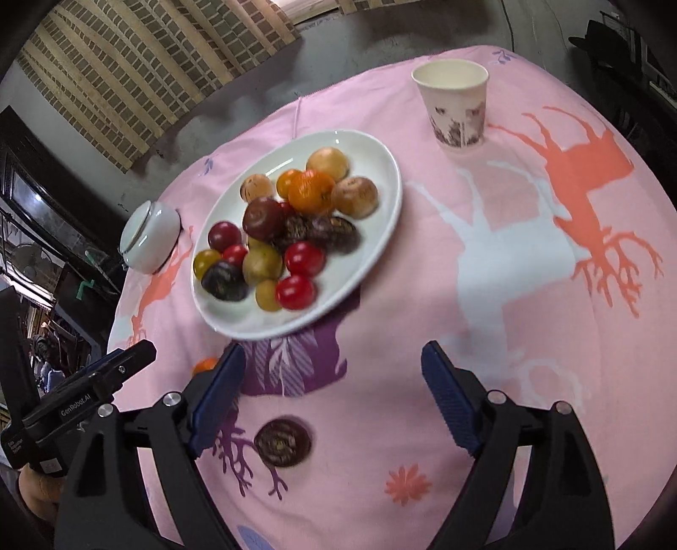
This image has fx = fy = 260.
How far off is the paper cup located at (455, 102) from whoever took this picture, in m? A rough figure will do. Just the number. 0.16
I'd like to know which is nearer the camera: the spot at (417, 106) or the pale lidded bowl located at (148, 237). spot at (417, 106)
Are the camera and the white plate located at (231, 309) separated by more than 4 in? yes
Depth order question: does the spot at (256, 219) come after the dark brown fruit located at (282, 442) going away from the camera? yes
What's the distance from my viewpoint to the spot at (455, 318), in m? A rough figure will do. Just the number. 0.17
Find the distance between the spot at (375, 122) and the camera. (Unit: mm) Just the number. 290
